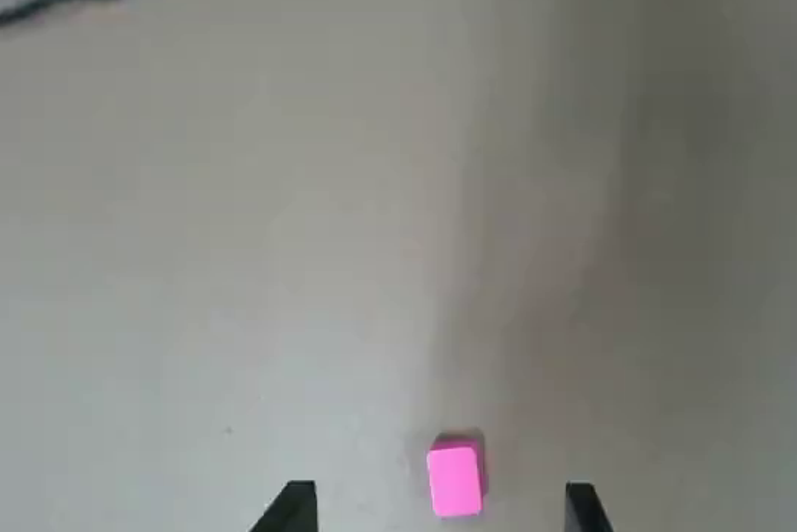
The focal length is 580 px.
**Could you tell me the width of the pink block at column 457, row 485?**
24 millimeters.

